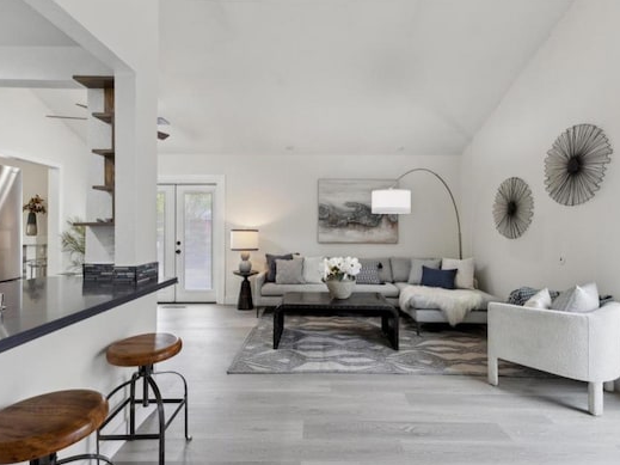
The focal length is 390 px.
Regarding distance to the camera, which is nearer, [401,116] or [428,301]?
[428,301]

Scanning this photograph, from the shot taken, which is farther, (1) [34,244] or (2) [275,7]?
(1) [34,244]

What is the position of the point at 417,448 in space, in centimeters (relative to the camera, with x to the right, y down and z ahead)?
(61, 122, 221)

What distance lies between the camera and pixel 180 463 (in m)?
2.08

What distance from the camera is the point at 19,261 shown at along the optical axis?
13.2ft

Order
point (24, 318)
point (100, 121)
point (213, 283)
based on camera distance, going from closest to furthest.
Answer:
point (24, 318) → point (100, 121) → point (213, 283)

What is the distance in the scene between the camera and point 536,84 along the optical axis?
13.4 feet

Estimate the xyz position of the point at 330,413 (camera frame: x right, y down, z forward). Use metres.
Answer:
(0.14, 1.21, 2.62)

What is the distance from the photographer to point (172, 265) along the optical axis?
20.4ft

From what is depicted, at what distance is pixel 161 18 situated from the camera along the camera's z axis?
363cm

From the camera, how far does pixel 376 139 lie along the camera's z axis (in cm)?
578

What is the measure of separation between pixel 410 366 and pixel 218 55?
3647 millimetres

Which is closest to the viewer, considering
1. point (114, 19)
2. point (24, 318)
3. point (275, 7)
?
point (24, 318)

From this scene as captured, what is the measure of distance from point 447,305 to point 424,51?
2.75m

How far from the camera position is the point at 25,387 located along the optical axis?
1528mm

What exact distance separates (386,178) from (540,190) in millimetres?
2514

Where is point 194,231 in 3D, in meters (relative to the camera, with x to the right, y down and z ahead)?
(-1.86, -0.02, 6.23)

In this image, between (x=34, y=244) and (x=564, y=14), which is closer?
(x=564, y=14)

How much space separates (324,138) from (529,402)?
419 cm

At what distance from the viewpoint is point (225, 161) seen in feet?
20.5

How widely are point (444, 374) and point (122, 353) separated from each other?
2532 millimetres

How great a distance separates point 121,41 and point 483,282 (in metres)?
5.09

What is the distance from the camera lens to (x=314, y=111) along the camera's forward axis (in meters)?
5.13
